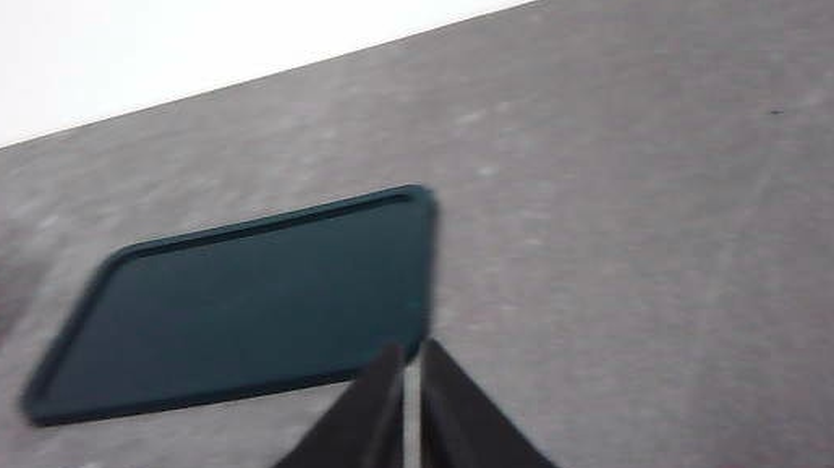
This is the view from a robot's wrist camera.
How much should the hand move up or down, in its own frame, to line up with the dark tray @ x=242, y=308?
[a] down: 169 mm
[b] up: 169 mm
a
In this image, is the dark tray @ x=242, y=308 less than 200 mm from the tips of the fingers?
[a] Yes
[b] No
b
